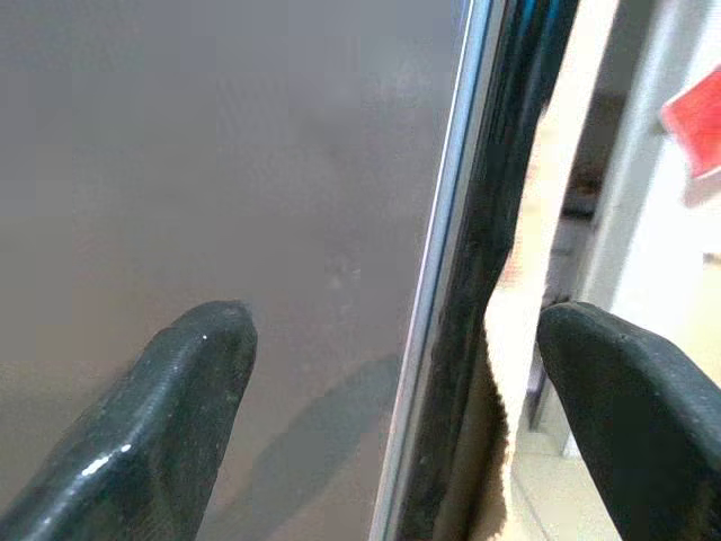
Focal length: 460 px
1. What's the length of the vector from the spot at (x=423, y=109) to the spot at (x=148, y=148)?
a: 0.074 m
b: 0.323 m
c: 0.155 m
d: 0.036 m
a: 0.074 m
2. What's the length of the vector from the spot at (x=385, y=29) to the spot at (x=358, y=295)?
a: 0.046 m
b: 0.074 m
b: 0.074 m
3. What's the length of the vector from the spot at (x=596, y=324) to the spot at (x=517, y=236)?
a: 0.048 m
b: 0.031 m
a: 0.048 m
